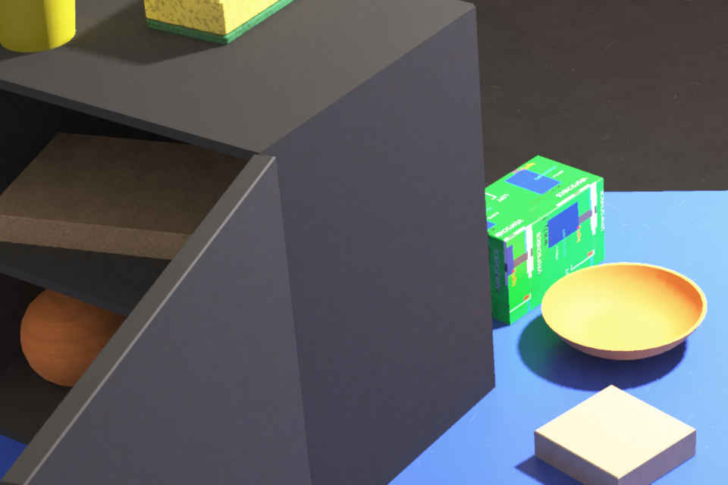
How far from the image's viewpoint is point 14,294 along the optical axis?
63.80 inches

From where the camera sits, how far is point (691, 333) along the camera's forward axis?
1.577 m

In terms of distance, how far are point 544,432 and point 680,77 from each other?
208.8cm

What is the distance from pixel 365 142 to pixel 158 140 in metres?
0.303

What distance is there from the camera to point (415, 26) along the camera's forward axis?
55.29 inches

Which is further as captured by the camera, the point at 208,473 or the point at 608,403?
the point at 608,403

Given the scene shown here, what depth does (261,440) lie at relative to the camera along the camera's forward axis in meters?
1.290

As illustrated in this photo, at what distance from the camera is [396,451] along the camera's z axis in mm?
1484

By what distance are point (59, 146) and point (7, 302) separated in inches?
5.19

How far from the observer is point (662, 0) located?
3.760 metres

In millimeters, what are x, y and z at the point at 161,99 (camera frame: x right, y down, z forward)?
(-125, -89, 1339)

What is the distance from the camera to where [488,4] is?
3.801 metres

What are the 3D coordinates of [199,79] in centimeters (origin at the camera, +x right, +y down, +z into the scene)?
(-10.3, -10.2, 135.9)

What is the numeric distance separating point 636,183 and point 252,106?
194.7cm

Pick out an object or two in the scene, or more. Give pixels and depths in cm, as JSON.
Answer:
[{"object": "bowl", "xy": [624, 310], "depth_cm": 164.5}]

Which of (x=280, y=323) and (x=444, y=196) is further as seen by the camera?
(x=444, y=196)

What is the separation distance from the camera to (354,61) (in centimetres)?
136.5

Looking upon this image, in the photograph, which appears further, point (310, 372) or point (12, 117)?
point (12, 117)
